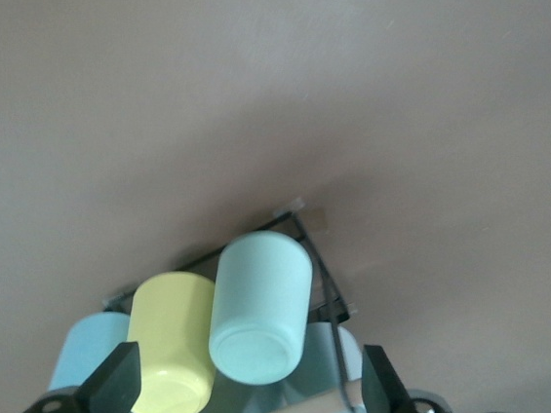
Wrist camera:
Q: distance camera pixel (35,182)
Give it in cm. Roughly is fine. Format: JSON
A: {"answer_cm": 36}
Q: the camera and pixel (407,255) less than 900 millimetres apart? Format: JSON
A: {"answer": true}
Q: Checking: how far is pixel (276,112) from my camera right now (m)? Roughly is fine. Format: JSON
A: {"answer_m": 0.34}
